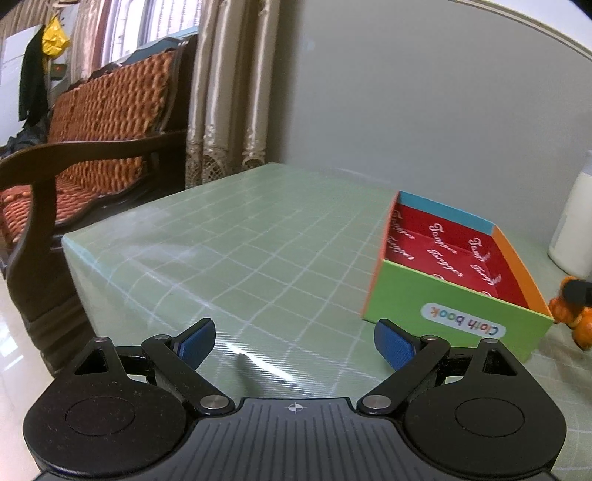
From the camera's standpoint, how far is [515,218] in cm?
48.9

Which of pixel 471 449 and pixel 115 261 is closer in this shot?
pixel 471 449

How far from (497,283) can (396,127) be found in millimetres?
436

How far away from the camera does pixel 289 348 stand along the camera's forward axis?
17.9 centimetres

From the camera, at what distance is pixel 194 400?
0.060 m

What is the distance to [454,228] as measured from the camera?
365mm

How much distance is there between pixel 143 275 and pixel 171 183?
575 millimetres

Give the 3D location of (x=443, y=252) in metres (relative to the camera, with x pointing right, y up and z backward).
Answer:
(0.208, 0.006, -0.350)

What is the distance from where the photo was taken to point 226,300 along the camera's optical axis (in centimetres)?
21.3

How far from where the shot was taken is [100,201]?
588 millimetres

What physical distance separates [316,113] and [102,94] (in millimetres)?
947

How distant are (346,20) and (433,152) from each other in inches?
15.67

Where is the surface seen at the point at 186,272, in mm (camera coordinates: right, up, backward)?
(-100, -15, -239)

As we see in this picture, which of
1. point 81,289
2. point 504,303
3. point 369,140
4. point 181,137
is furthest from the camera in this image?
point 181,137

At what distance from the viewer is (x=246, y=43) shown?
54.4 centimetres

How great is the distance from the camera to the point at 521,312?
155mm

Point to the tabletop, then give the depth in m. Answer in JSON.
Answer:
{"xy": [236, 259], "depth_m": 0.271}

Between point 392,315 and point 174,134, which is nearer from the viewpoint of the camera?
point 392,315
